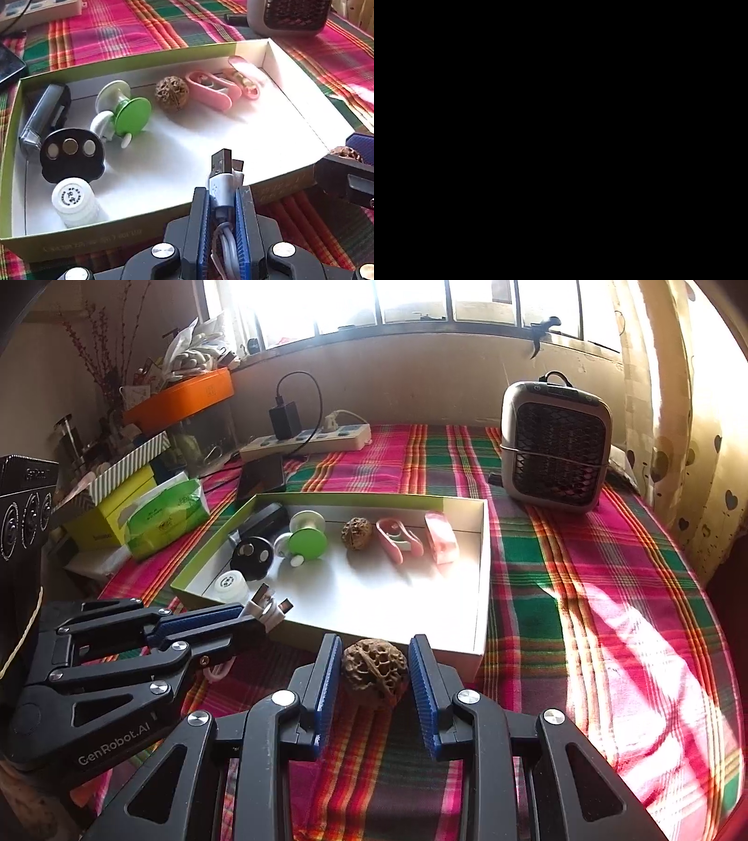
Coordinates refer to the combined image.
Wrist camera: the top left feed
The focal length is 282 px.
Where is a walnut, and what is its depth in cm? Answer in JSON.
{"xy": [170, 94], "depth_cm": 22.1}
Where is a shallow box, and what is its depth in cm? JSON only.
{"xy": [294, 178], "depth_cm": 17.2}
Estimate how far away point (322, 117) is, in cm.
22.5
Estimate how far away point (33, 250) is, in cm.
11.9
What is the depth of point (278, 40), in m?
0.353
